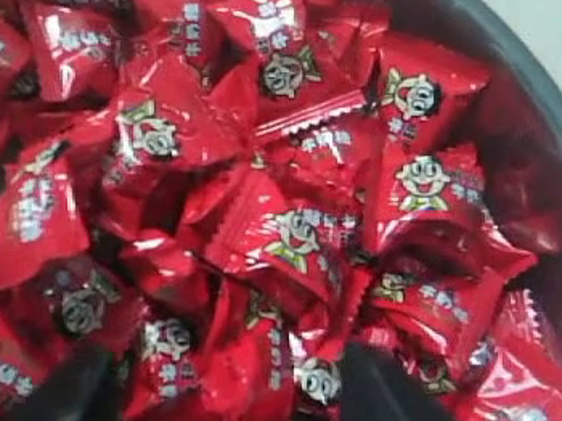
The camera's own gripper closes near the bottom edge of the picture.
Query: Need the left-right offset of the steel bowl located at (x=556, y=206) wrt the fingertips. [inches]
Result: 3.3 in to the right
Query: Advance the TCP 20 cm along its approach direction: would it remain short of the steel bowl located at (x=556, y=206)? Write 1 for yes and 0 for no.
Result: 0
